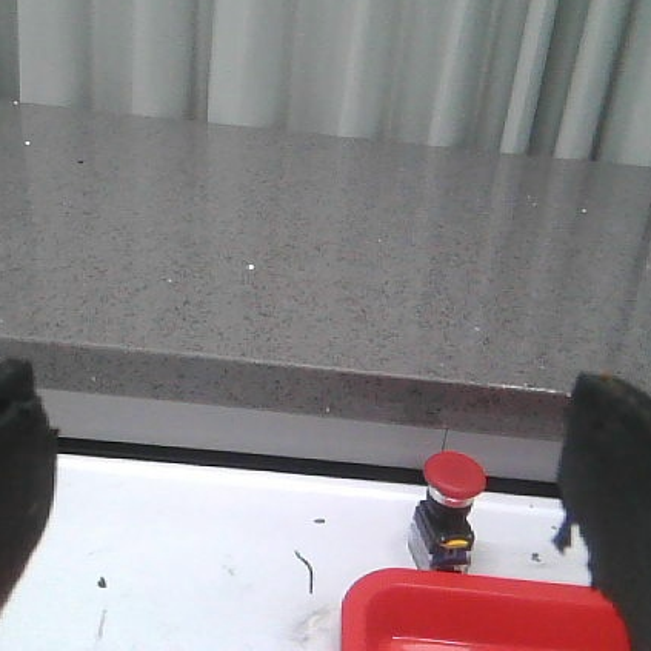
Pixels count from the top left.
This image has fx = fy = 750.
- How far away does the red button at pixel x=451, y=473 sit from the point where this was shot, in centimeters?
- 47.0 cm
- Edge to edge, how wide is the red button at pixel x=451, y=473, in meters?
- 0.036 m
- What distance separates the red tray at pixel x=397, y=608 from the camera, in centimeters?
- 44.2 cm
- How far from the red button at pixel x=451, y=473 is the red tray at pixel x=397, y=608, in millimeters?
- 84 mm
